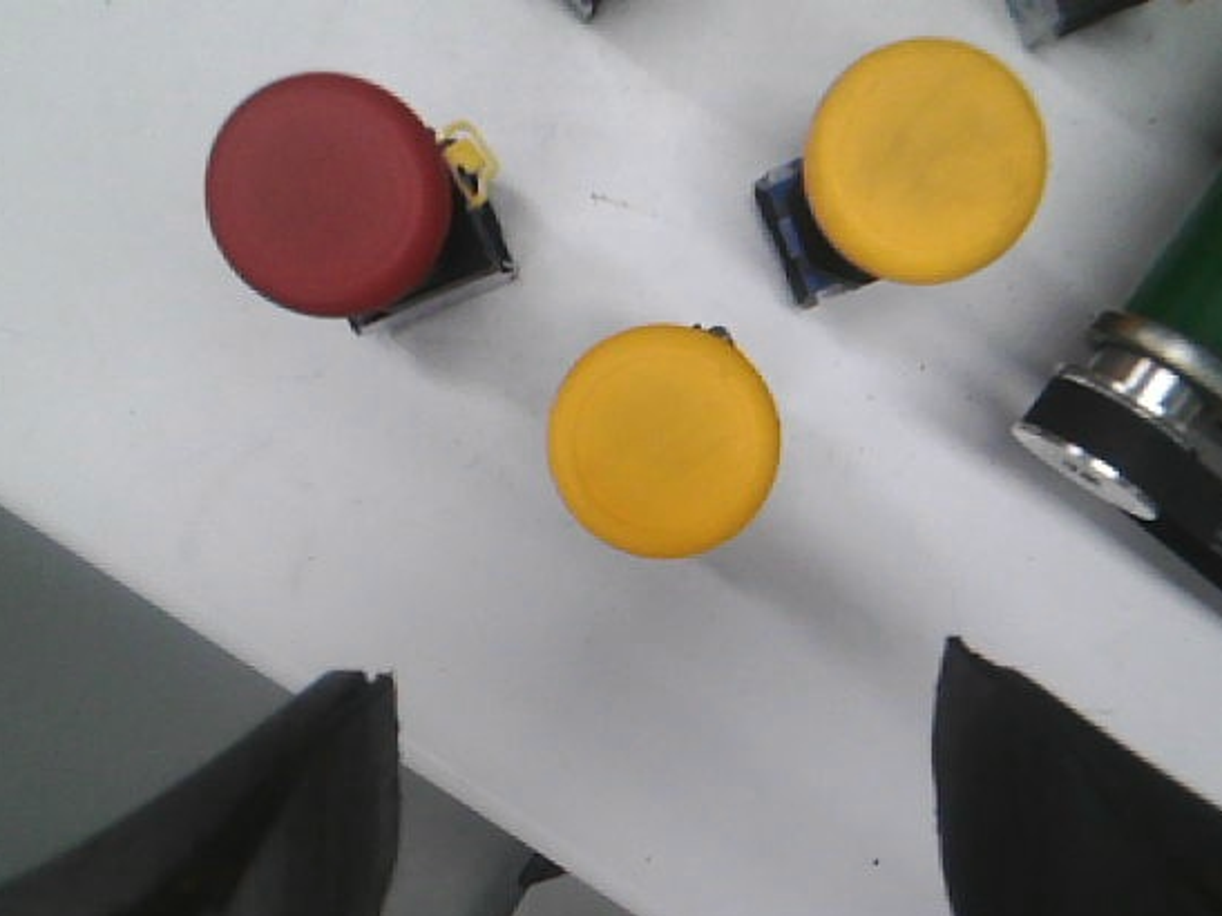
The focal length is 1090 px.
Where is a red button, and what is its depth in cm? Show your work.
Pixel: (325, 184)
Endpoints: (206, 195), (450, 195)
Size in pixels = 450 - 206 = 244 px
Physical size: about 3.8 cm
Distance from the camera = focal length * physical size / size in pixels = 1090 * 3.8 / 244 = 17.0 cm
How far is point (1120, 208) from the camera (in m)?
0.247
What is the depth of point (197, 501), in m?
0.252
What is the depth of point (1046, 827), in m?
0.096
